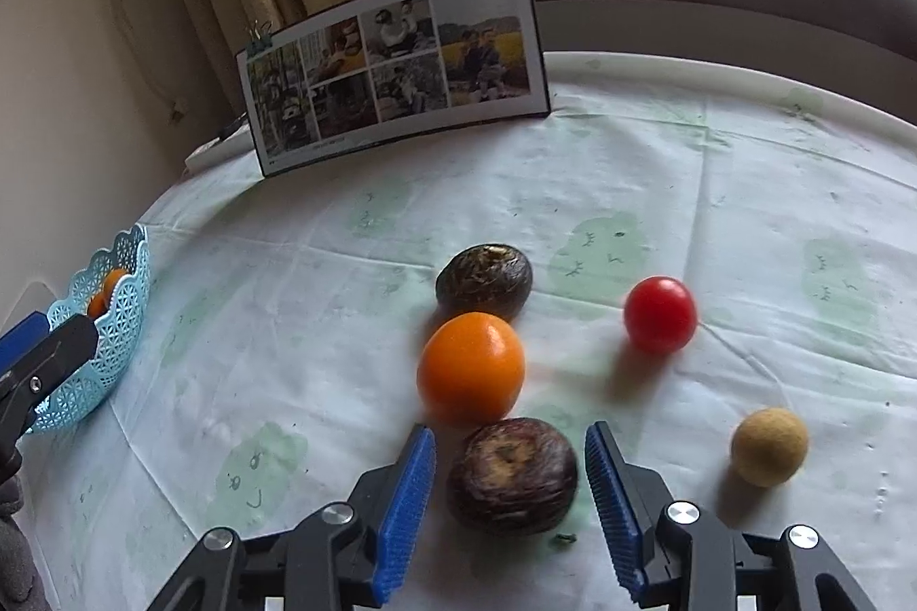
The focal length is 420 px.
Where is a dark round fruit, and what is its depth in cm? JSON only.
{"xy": [512, 480], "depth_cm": 11.1}
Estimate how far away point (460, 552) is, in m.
0.120
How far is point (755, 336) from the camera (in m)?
0.150
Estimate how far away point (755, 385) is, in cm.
13.7
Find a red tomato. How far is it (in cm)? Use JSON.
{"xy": [658, 312], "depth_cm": 14.2}
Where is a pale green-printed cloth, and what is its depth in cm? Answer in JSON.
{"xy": [825, 187], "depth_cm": 20.1}
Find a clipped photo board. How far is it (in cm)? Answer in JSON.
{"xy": [440, 52], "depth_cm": 28.7}
